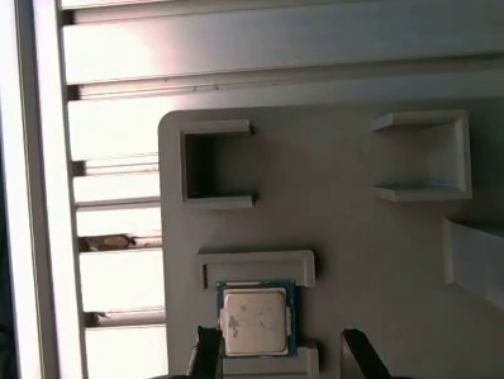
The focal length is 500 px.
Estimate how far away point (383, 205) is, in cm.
25.2
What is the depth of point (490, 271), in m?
0.21
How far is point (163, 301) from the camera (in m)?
0.26
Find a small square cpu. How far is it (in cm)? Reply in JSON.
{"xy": [256, 309], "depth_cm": 23.9}
